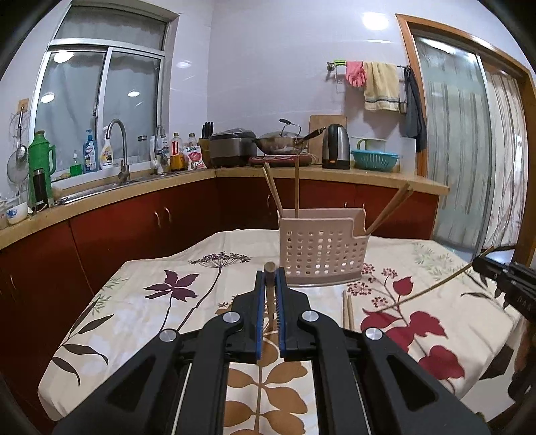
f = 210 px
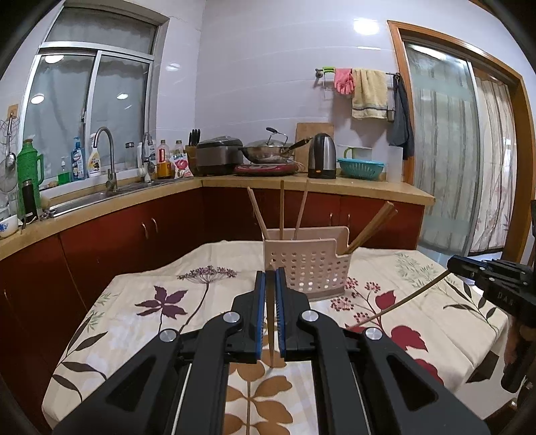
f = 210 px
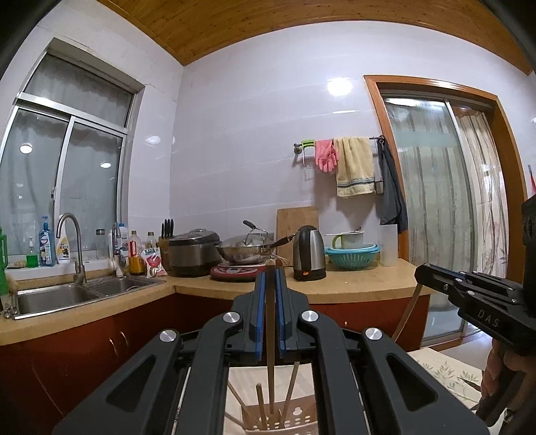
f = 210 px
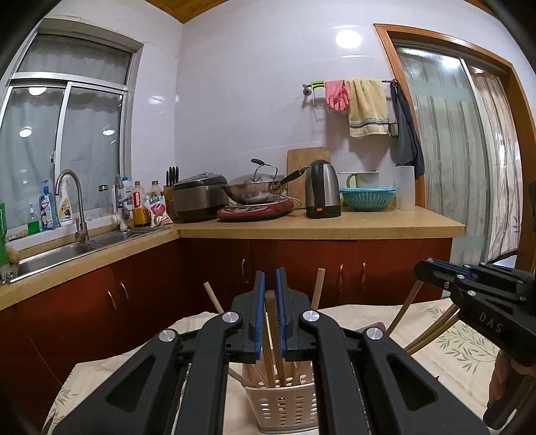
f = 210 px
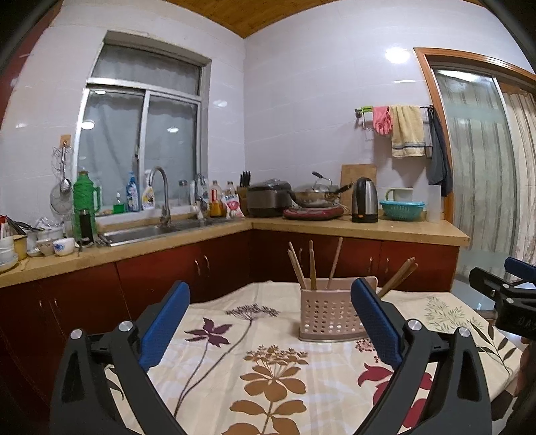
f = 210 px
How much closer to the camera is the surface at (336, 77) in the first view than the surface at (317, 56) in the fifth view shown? 19.9 cm
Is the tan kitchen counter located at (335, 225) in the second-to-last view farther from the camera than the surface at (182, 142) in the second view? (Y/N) N
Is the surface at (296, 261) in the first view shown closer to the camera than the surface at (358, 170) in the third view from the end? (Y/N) Y
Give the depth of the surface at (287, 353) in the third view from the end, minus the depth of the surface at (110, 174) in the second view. -83.0 cm
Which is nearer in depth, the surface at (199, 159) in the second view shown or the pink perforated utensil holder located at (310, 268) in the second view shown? the pink perforated utensil holder located at (310, 268) in the second view shown
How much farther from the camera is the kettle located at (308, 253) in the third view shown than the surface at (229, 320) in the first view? 76.4 cm
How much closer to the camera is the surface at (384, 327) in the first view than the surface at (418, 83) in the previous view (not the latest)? 66.2 cm
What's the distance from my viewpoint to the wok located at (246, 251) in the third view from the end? 98.1 cm
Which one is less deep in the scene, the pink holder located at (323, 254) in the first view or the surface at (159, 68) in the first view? the pink holder located at (323, 254) in the first view
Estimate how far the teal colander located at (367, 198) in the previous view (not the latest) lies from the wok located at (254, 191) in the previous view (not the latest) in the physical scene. 50.6 cm
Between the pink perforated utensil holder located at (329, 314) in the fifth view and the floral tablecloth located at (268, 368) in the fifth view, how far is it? 18.0 cm
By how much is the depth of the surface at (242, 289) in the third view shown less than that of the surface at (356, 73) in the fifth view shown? 35.8 cm
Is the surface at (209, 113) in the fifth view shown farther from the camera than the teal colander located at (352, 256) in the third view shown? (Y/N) Y
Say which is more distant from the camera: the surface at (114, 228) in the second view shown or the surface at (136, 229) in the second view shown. the surface at (136, 229) in the second view shown
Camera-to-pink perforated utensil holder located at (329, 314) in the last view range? 41.2 cm
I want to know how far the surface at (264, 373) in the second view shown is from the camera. 24.9 cm
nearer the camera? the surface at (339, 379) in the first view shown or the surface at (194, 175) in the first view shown the surface at (339, 379) in the first view shown
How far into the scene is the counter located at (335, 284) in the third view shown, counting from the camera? 74.6 cm
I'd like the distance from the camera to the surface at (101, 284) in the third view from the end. 74.3 cm
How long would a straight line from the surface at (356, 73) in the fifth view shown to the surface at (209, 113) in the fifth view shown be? 126.3 cm
